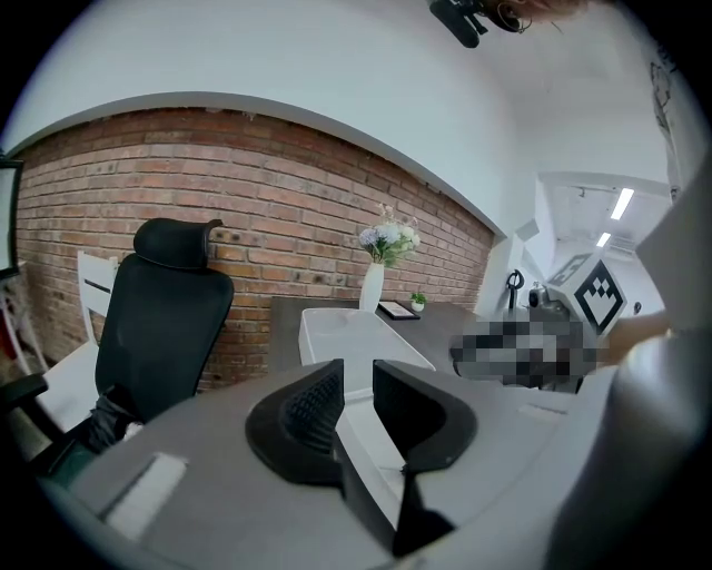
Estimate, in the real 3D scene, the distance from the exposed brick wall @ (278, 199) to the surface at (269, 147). roughly 8.0in
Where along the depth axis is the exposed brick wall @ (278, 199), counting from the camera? About 21.5in from the camera.
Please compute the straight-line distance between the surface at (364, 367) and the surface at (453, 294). approx 47.2in
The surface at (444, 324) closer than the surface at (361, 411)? No.
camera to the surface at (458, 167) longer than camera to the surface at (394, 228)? Yes.
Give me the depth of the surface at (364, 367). Looks like 9.4in.
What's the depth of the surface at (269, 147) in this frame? Estimated at 18.6in.
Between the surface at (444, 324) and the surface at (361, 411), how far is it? 25.3in
